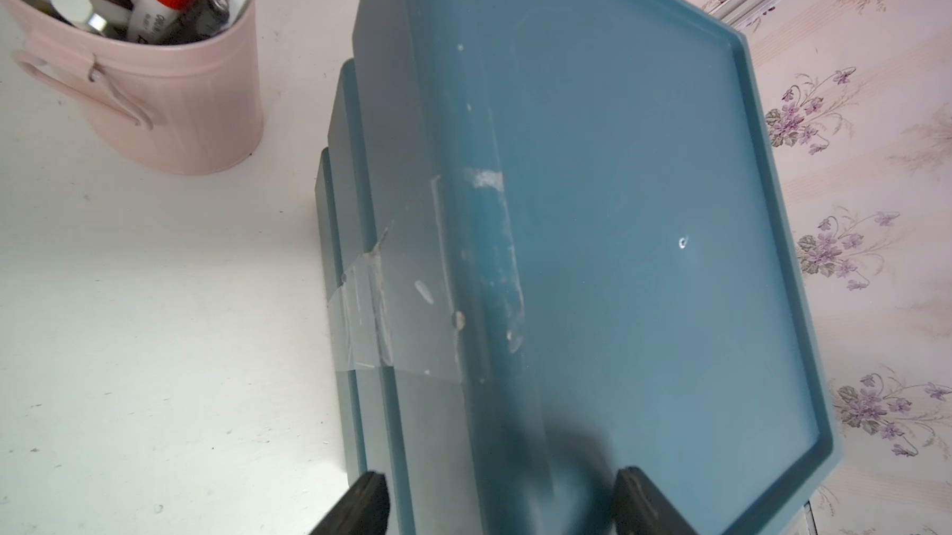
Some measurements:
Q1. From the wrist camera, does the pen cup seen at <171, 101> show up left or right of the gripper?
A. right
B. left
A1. B

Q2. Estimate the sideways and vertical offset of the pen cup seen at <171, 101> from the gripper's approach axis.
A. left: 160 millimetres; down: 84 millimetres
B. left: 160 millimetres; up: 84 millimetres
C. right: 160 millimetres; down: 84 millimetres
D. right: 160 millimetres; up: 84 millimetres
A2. B

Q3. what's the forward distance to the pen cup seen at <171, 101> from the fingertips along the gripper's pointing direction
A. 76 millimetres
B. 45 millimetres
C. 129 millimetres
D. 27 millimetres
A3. C

